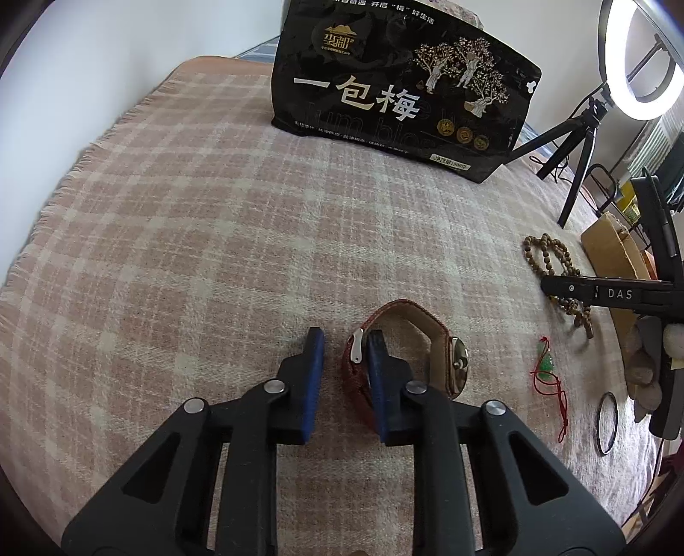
(1) If I'm looking through this camera, how far away is the spot at pixel (151, 314)?
Solution: It's roughly 0.106 m from the lens.
(2) Length of the straight line joining the spot at pixel (168, 208) and the spot at pixel (387, 54)?
Solution: About 0.205 m apart.
(3) Compare the spot at pixel (213, 62) with the spot at pixel (387, 54): which one is closer to the camera?
Solution: The spot at pixel (387, 54) is in front.
